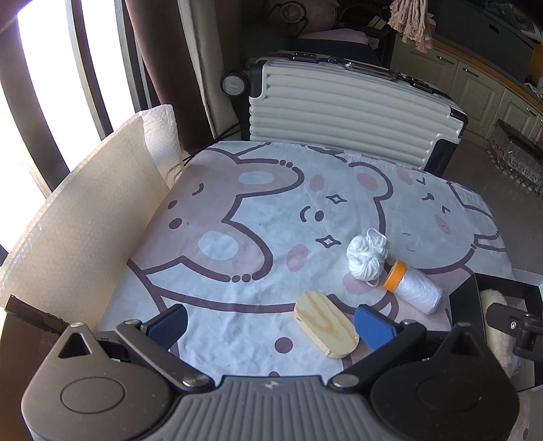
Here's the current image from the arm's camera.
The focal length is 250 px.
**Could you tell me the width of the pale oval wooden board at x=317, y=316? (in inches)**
1.9 in

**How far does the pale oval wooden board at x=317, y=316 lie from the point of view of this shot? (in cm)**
28.5 cm

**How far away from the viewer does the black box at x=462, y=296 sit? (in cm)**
28.3 cm

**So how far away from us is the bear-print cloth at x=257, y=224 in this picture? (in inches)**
15.6 in

